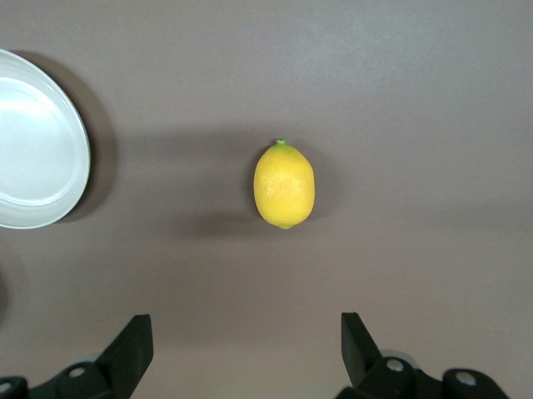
Prompt: What 3D move, in the hand's own frame, puts the fingertips on the plate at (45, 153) in cm?
Response: left: 24.6 centimeters, up: 9.0 centimeters, forward: 22.1 centimeters

Prompt: Is the lemon left or right of the robot hand?
Response: right

Prompt: The lemon: still ahead of the fingertips after they advance 10 centimeters in the direction they face?
Response: yes

